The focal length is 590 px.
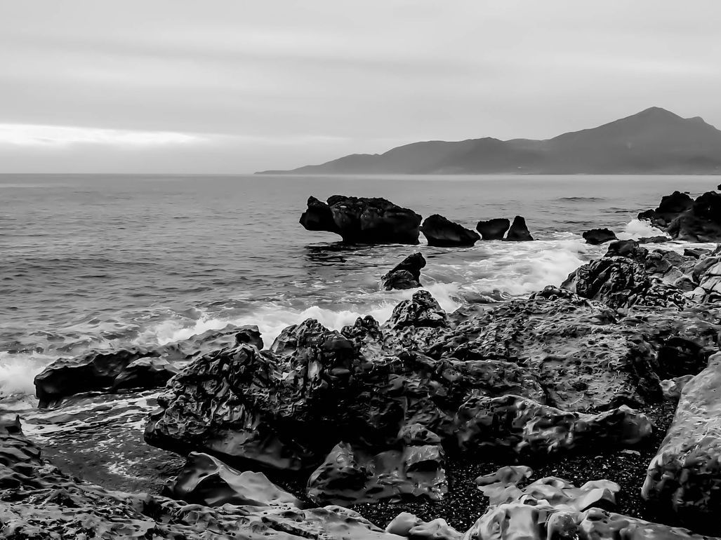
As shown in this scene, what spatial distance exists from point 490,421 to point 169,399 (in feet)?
14.6

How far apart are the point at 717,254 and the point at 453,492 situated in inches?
582

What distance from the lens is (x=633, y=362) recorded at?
8.69 meters

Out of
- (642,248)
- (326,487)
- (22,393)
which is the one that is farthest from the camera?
(642,248)

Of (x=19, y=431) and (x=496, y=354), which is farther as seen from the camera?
(x=496, y=354)

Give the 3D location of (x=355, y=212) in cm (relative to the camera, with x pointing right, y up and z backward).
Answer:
(-31, 367, -3813)

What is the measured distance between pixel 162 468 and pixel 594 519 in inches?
221

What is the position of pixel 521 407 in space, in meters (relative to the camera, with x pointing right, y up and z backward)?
(2.02, -1.72, -7.43)

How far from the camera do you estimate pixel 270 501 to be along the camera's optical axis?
6.21 m

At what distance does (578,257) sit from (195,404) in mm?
25478

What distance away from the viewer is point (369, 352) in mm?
8351

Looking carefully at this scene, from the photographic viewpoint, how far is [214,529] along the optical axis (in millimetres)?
4880

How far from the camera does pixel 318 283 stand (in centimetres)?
2509

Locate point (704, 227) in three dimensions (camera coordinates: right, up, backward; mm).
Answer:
(20885, 2576, -35902)

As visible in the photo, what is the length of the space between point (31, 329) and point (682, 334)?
1652 cm

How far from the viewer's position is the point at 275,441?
766 centimetres

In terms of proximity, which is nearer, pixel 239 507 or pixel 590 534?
pixel 590 534

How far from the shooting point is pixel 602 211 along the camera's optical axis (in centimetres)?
6604

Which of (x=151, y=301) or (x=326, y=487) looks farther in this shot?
(x=151, y=301)

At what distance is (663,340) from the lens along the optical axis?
983cm

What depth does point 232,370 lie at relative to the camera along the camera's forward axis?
27.2ft

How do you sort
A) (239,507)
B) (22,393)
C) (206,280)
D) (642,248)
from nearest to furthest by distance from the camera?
(239,507)
(22,393)
(642,248)
(206,280)

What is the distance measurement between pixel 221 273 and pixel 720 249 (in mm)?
20146
